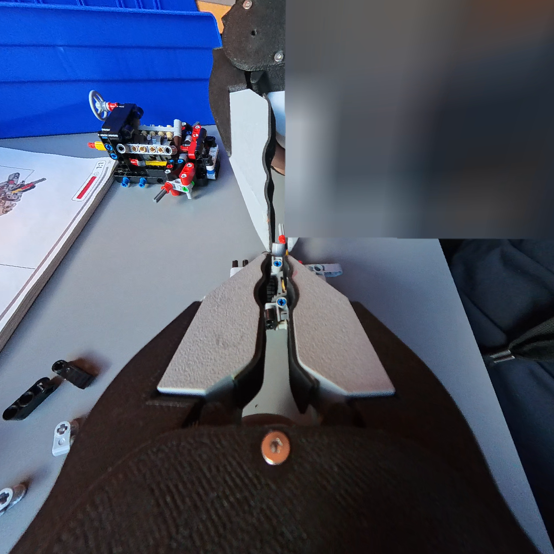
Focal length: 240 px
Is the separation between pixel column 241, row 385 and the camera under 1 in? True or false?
false
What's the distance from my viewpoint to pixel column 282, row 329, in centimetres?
approximately 17.8 cm
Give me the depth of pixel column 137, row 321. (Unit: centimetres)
approximately 17.1 cm
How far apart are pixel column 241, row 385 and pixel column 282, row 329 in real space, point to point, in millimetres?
approximately 110 mm
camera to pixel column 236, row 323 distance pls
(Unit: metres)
approximately 0.085 m
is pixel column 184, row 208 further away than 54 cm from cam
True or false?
false
